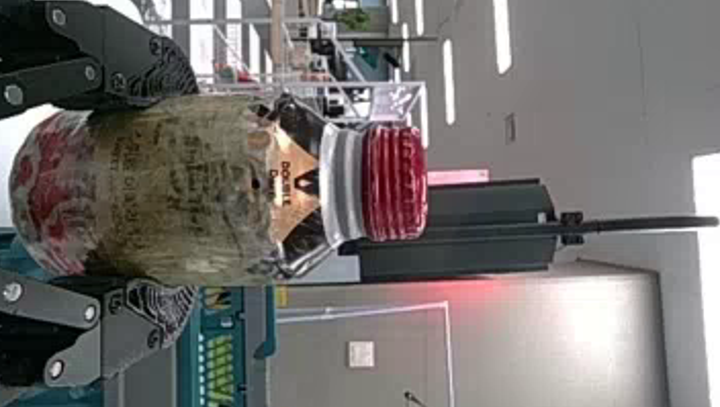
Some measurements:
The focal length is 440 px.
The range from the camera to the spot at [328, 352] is 2.282 meters.
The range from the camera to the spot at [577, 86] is 3.091 meters.
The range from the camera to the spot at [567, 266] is 2.657 meters.
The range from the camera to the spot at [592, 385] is 2.272 meters.
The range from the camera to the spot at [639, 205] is 2.457 meters.
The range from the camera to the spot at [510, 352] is 2.281 meters.
